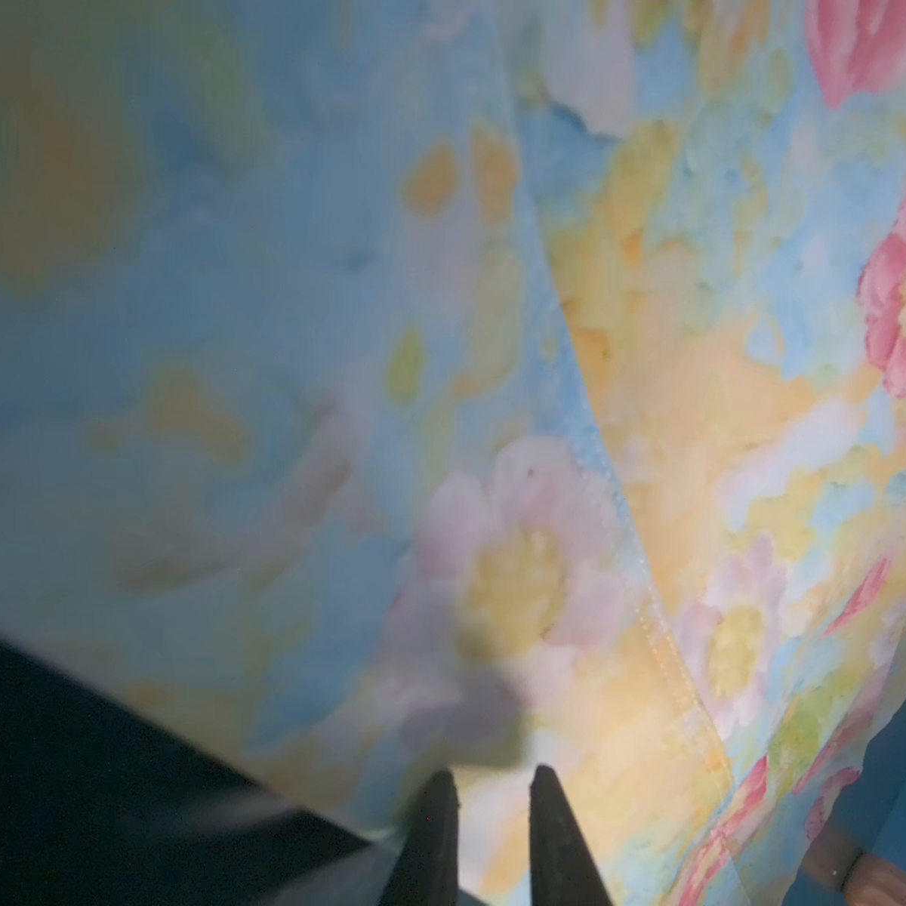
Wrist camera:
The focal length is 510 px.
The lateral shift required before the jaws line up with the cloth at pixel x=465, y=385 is 0.004m left.
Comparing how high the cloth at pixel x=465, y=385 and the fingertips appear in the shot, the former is higher.
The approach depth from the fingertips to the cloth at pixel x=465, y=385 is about 0.006m.
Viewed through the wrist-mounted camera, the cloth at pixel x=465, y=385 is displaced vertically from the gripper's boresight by 0.066m up.
